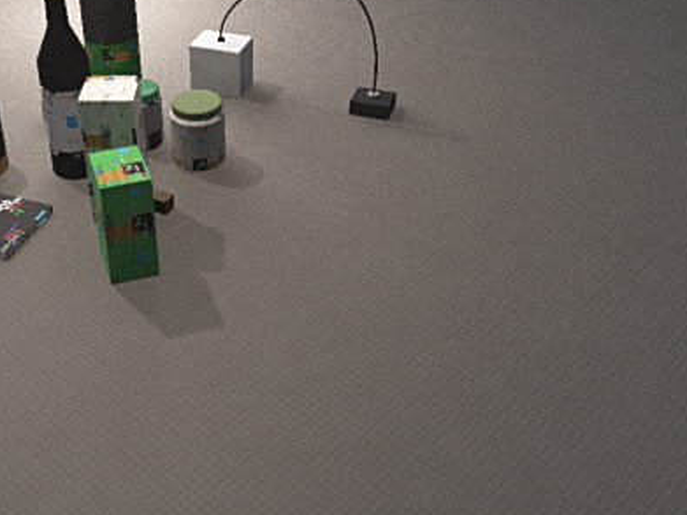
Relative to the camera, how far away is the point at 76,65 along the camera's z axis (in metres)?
1.20

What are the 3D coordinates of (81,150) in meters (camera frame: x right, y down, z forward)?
(-0.387, -0.159, 1.283)

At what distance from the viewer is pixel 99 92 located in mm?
1126

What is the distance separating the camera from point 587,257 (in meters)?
1.23

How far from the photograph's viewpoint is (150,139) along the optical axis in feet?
4.48

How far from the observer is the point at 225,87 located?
152.1cm

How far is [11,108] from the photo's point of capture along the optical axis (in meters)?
1.47

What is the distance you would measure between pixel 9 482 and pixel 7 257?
1.223 feet

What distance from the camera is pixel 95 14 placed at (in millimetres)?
1299

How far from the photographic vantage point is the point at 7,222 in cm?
119.6

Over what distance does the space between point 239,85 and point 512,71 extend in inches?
19.47

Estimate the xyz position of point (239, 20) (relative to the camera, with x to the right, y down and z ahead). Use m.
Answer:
(-0.209, -0.485, 1.792)

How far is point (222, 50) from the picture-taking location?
148.0cm

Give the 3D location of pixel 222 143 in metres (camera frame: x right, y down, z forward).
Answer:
(-0.182, -0.173, 1.336)
